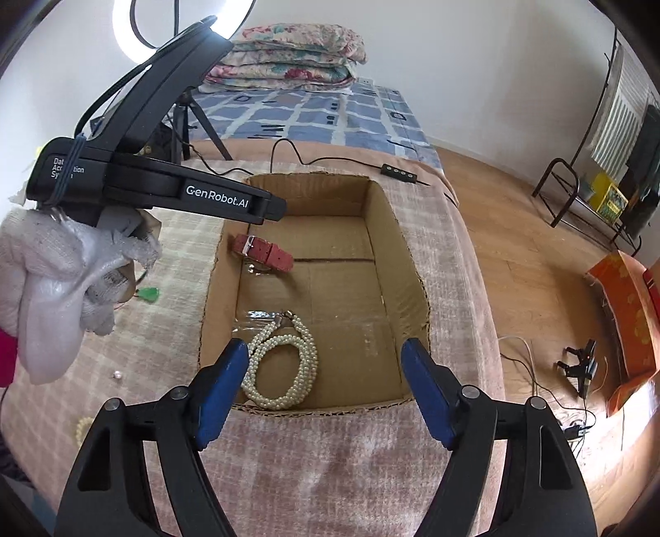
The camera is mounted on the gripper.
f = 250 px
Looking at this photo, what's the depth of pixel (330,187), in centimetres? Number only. 31.1
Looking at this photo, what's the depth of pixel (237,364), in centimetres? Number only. 9.9
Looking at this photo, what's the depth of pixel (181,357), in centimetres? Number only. 20.9
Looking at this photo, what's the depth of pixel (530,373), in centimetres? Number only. 54.3
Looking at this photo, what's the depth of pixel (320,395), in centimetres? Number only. 19.8
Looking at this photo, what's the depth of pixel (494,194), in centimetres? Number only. 112.6
